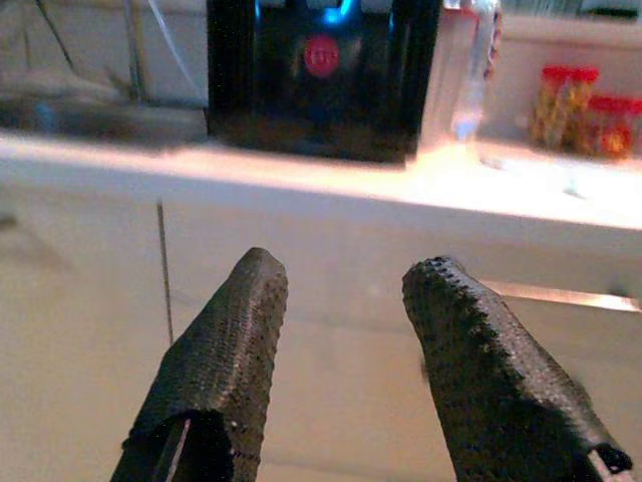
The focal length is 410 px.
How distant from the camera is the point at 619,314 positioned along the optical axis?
16.04 inches

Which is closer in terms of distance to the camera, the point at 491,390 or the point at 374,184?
the point at 491,390

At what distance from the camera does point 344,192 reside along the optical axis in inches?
16.41

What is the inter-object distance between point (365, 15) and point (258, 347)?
1.642ft

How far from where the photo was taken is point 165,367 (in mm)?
65

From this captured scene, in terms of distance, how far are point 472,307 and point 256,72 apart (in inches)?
20.08

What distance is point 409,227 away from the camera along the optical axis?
0.413 metres

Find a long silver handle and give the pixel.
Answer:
(556, 294)

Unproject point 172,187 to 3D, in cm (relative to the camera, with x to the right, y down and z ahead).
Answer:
(-15.9, -5.8, 43.6)

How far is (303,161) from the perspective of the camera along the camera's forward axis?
1.691ft

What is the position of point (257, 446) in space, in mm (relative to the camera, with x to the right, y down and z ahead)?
(-10, 36, 69)

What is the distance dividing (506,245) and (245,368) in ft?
1.289

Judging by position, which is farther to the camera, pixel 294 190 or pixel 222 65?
pixel 222 65

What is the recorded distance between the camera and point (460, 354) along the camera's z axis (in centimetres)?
7.4

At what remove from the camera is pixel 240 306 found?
74mm

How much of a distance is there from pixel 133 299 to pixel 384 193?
33.9cm

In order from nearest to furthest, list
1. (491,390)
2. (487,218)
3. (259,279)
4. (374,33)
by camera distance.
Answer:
(491,390) → (259,279) → (487,218) → (374,33)

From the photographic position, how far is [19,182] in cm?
46.0
